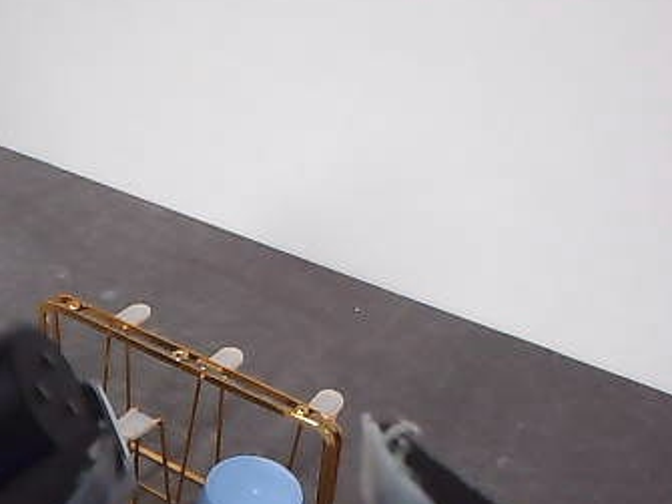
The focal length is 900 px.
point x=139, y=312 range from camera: 65.1 centimeters.
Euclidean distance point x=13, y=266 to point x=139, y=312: 32.8 centimeters.
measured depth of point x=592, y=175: 84.3 centimeters.
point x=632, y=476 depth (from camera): 78.2 centimeters.
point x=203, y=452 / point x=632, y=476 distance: 36.0 centimeters.
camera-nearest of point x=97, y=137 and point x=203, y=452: Point x=203, y=452.
